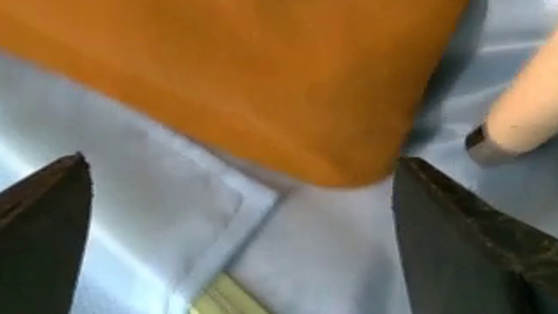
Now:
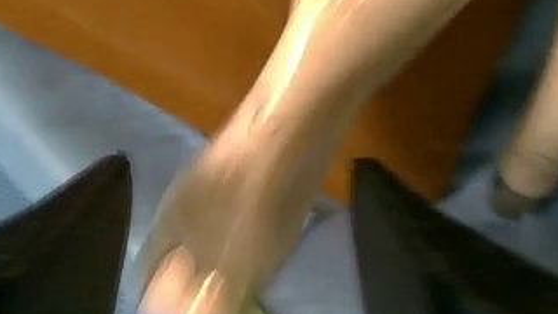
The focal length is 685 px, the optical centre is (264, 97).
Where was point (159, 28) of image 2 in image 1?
[124, 27]
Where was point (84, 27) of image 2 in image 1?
[43, 29]
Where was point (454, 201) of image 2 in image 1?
hidden
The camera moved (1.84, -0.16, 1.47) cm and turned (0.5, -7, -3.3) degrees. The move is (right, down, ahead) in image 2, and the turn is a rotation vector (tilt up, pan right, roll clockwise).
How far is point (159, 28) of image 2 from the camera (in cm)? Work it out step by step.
Match in image 1: (124, 27)
Lens distortion: small
Corrected for the turn = (124, 27) rotated by (-0.5, 7, 3.3) degrees = (214, 29)
Disparity in x = 214 - 159 = 55 px
Pixels from centre = 214 - 264 = -50 px
Depth = (focal length × move right - pixels from centre × move ahead) / disparity = (685 × 1.84 - (-50) × 1.47) / 55 = (1260.4 - (-73.5)) / 55 = 1333.9 / 55 = 24.3 cm
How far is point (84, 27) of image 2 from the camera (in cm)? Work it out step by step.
Match in image 1: (43, 29)
Lens distortion: small
Corrected for the turn = (43, 29) rotated by (-0.5, 7, 3.3) degrees = (136, 27)
Disparity in x = 136 - 84 = 52 px
Pixels from centre = 136 - 264 = -128 px
Depth = (focal length × move right - pixels from centre × move ahead) / disparity = (685 × 1.84 - (-128) × 1.47) / 52 = (1260.4 - (-188.16)) / 52 = 1448.56 / 52 = 27.9 cm
